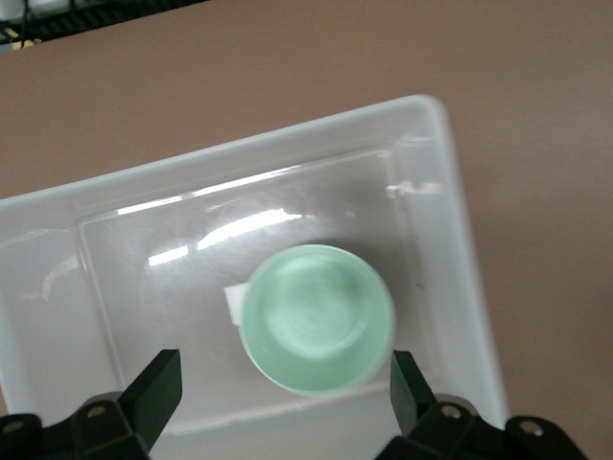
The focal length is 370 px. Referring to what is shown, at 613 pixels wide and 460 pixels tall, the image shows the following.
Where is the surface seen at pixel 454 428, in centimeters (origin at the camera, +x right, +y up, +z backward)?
(3.9, -5.2, -9.8)

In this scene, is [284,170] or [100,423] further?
[284,170]

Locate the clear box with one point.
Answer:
(450, 239)

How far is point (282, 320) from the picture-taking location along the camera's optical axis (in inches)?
13.50

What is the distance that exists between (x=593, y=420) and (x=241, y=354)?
0.326 metres

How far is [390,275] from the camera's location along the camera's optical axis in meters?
0.336

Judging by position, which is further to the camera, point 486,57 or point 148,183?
point 486,57

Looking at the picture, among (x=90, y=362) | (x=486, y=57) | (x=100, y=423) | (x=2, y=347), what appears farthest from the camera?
(x=90, y=362)

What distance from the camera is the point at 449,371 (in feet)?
1.051

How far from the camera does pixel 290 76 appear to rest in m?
0.329

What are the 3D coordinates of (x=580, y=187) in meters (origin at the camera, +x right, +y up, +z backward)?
(0.239, 0.041, -0.323)

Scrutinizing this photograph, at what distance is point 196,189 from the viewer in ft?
1.095

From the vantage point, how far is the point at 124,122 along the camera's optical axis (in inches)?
13.27

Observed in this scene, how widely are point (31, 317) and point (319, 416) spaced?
256mm

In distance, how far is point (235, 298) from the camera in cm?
34.3

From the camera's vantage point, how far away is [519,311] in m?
0.333

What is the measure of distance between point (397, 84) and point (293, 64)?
9.4cm

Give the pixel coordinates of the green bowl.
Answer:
[317, 319]

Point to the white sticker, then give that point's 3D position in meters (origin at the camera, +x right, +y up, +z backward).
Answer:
[233,303], at (-0.071, -0.064, -0.343)

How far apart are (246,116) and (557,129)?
0.274 m
